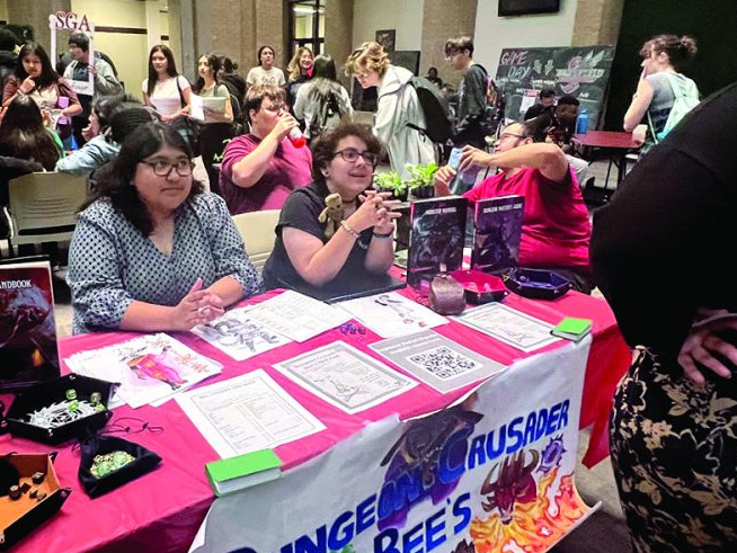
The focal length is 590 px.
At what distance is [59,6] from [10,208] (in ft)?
27.6

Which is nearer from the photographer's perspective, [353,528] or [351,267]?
[353,528]

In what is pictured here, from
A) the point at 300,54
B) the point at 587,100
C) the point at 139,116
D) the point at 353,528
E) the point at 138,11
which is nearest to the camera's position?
the point at 353,528

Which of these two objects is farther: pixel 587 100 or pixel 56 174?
pixel 587 100

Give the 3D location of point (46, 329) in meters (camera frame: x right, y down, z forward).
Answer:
(-0.69, 0.11, 1.21)

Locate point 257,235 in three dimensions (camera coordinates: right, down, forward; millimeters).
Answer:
(-503, -184, 2588)

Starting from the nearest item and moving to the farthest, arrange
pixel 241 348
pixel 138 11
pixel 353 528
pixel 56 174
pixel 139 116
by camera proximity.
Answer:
pixel 353 528
pixel 241 348
pixel 139 116
pixel 56 174
pixel 138 11

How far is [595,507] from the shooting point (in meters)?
1.84

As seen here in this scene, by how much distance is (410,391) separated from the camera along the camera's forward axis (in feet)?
4.47

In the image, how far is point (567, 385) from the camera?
1711mm

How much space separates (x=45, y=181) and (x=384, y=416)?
3.38 metres

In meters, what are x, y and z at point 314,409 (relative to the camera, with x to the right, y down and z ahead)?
(-0.12, 0.29, 1.28)

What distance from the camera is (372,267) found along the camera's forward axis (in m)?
2.08

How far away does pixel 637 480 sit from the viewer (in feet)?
3.25

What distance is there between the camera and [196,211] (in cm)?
191

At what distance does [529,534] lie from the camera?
1695mm

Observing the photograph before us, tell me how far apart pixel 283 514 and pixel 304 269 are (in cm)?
95

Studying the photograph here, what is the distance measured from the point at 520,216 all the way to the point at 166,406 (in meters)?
1.39

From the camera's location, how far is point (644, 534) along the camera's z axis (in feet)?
3.42

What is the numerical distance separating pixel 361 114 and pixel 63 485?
769 centimetres

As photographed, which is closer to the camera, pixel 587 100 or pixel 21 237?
pixel 21 237

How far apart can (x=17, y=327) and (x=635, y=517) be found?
1233 millimetres

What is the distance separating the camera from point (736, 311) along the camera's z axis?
2.84 ft
